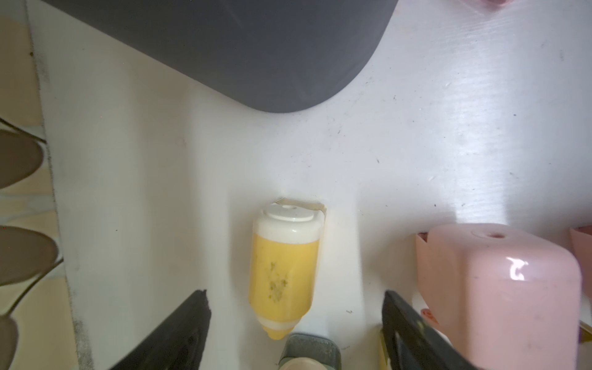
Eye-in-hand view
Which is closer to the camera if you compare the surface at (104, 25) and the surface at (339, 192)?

The surface at (104, 25).

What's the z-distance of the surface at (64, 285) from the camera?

11.4in.

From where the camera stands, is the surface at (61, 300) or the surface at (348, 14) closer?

The surface at (348, 14).

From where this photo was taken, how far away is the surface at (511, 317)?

4.2in.

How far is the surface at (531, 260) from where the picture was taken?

4.1in.

